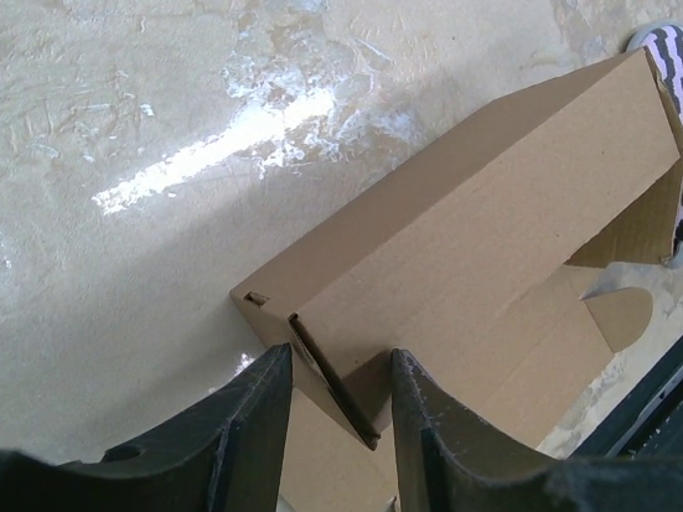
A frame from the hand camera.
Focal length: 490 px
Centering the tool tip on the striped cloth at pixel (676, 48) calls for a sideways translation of 22.0 cm to the right.
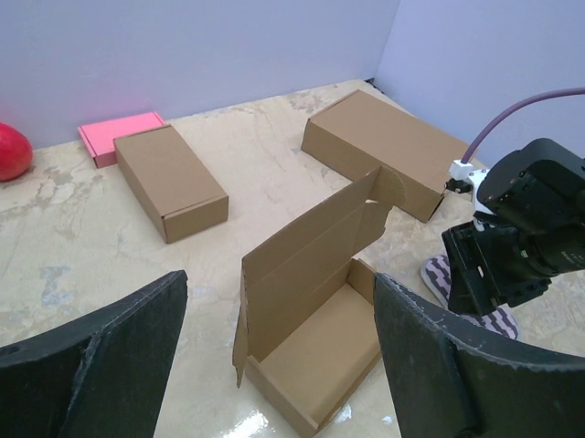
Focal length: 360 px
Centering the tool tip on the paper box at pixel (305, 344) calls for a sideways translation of 1.7 cm to the right.
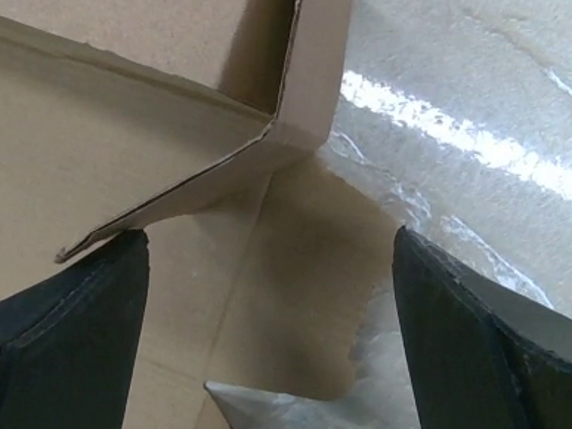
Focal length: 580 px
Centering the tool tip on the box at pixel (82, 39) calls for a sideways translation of 3.3 cm to the left.
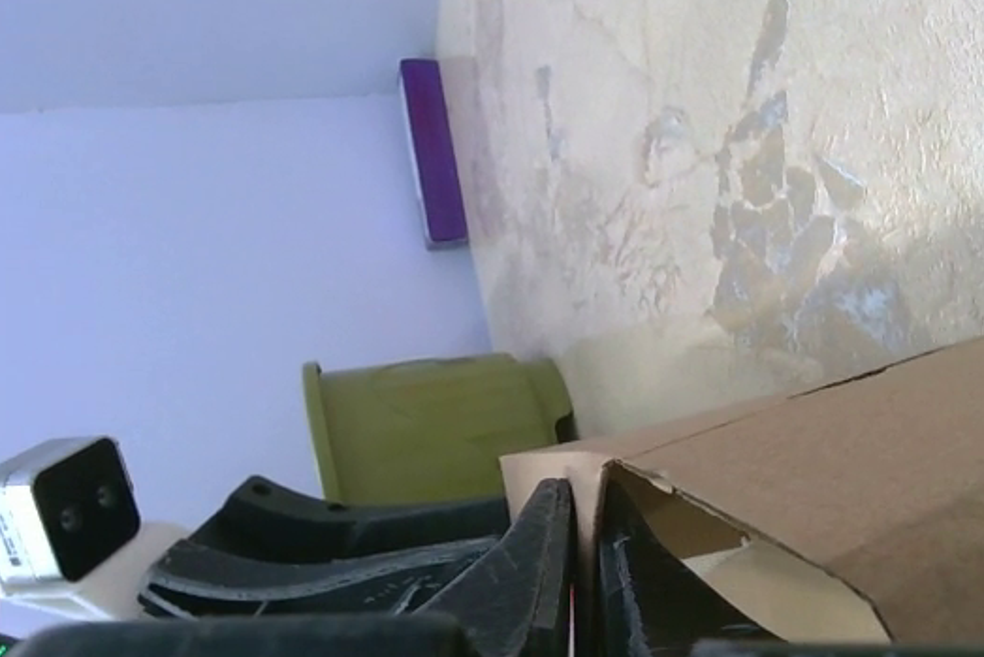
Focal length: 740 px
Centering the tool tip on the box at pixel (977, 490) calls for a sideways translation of 5.2 cm to the right.
